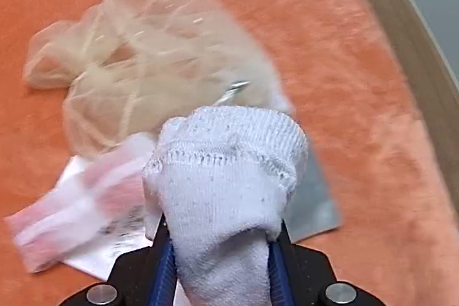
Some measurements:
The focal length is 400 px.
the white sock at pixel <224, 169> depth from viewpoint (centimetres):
10.8
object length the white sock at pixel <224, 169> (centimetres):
6.1
